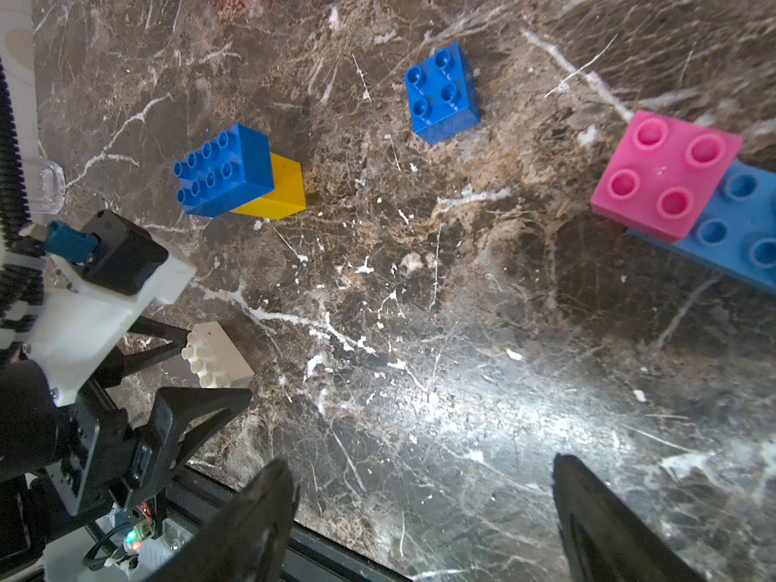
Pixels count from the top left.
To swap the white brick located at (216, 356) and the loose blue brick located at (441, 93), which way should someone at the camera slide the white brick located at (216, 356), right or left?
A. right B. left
A.

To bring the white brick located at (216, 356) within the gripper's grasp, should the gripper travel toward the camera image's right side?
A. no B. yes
A.

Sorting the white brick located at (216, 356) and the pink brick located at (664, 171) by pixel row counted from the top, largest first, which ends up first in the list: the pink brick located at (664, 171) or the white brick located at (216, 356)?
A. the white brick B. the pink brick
A.

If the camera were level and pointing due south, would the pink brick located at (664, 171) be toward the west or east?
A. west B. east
A.

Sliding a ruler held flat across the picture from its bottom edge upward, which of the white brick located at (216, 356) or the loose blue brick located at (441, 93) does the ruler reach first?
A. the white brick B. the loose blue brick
A.

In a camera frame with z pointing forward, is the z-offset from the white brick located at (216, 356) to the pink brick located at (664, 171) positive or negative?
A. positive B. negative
B.

